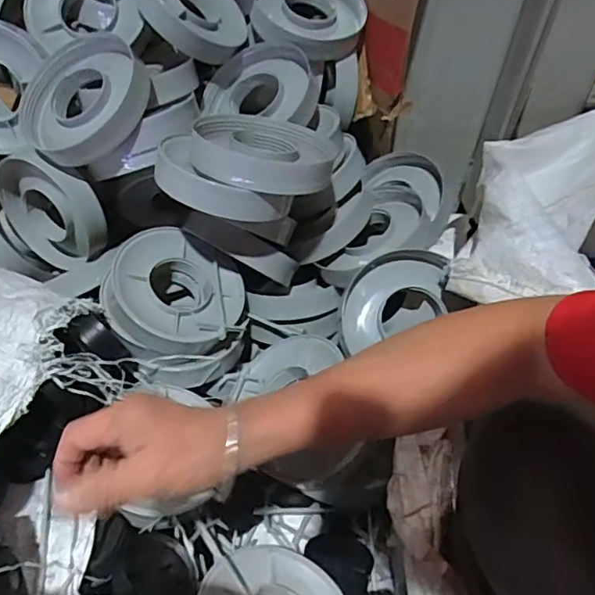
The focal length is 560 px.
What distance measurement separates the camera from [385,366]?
36.4 cm

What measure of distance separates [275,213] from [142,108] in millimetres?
229

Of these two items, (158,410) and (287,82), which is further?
(287,82)

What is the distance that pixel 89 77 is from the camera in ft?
2.115

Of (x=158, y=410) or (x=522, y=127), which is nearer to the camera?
(x=158, y=410)

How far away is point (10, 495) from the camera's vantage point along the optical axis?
515 mm

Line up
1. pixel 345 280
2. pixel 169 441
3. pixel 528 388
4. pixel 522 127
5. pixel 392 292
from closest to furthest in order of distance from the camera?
pixel 169 441
pixel 528 388
pixel 392 292
pixel 345 280
pixel 522 127

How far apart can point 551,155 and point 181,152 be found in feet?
1.441

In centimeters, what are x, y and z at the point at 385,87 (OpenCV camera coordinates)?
(12.5, -30.2, 81.7)

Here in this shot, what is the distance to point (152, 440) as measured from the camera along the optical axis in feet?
1.075

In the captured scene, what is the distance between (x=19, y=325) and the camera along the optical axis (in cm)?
52.6

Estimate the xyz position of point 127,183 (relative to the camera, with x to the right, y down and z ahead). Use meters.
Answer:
(-0.216, -0.144, 0.702)

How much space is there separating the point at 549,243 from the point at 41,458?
1.690ft

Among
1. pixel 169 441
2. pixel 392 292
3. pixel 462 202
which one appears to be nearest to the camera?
pixel 169 441

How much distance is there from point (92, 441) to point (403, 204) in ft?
1.784

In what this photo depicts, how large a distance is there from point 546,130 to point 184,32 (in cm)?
45.7

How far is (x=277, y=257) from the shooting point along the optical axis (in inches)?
26.15

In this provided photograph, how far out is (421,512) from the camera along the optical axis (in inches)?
20.40

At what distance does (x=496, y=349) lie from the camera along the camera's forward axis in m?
0.358

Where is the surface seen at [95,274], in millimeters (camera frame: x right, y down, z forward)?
(-259, -29, 709)

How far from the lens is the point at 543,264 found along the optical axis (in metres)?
0.527

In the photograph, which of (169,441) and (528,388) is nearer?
(169,441)

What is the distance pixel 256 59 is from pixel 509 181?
1.253 ft
